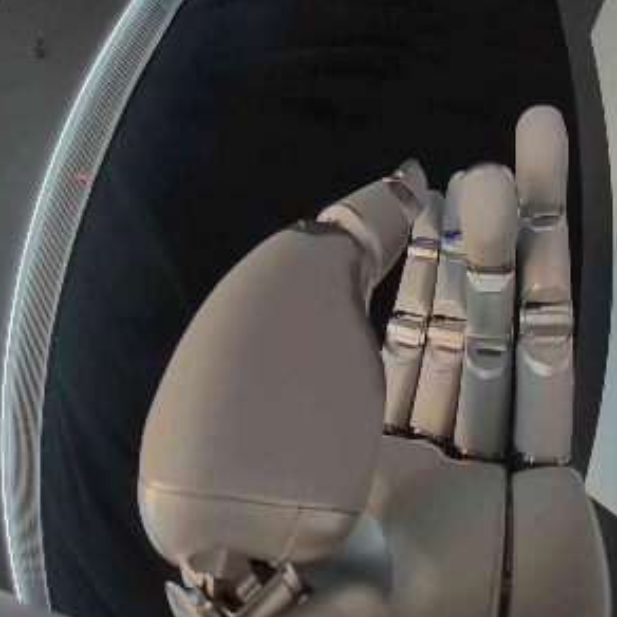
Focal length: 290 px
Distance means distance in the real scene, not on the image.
Measure the straight-line distance from the point at (142,237) to the point at (436,167).
941 mm
Measure the straight-line distance from the point at (144,41) to the point at (309,170).
1291 mm
Measure the straight-line distance from the point at (94,246) to the point at (294,47).
1042 mm
Say how much deeper the point at (144,41) sits than the point at (142,237).
204 mm
The point at (436,167) is how far from the camera?
545 mm
I need to know which of the point at (94,246) and the point at (309,170) is farther from the camera.
the point at (94,246)
